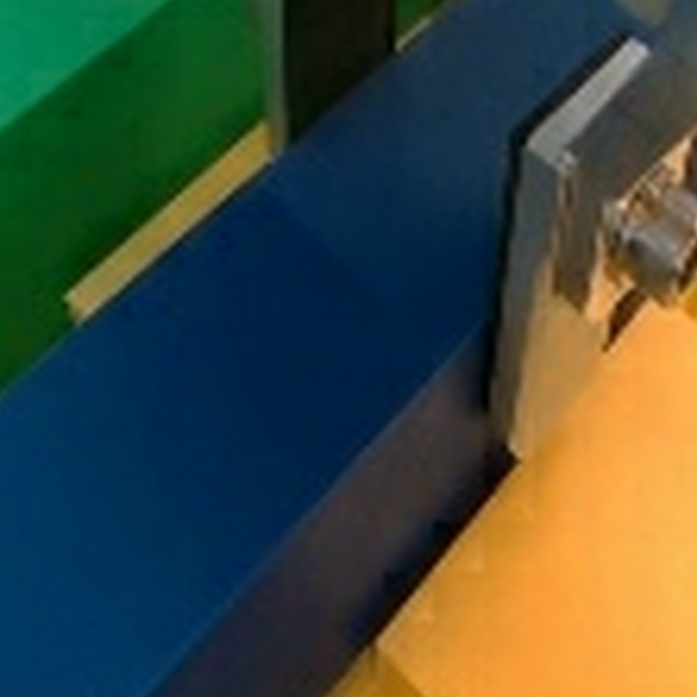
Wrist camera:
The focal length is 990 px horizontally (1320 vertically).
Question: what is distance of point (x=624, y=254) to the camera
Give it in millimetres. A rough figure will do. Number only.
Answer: 110

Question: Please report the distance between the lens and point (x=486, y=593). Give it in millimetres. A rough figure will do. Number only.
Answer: 139

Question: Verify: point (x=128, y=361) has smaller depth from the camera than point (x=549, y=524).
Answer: yes

